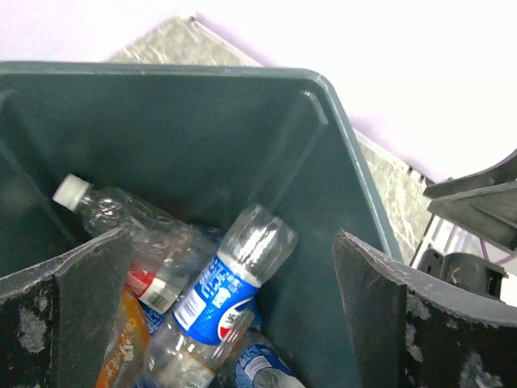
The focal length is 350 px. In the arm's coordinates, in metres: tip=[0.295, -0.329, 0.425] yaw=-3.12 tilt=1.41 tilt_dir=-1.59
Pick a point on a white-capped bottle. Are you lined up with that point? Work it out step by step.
White-capped bottle: at (110, 212)
Where the gripper would land, going straight down: (191, 327)
Offset right in the picture ≈ -0.091 m
Offset up in the picture ≈ 0.096 m
Picture right, in the arm's axes = (cos(yaw), sin(yaw)) = (cos(-3.12), sin(-3.12)) = (-1.000, -0.022)
Picture up, in the arm's axes = (-sin(yaw), cos(yaw)) = (0.022, -1.000)
Move = offset right * picture right + offset up * picture up = -0.091 * (-1.000, -0.022) + 0.096 * (0.022, -1.000) = (0.093, -0.094) m
New position = tip + move = (0.295, -0.329) + (0.093, -0.094) = (0.388, -0.423) m
Distance to move = sqrt(0.093^2 + (-0.094)^2) = 0.132 m
Lined up (within 0.02 m)? 0.132 >= 0.02, so no
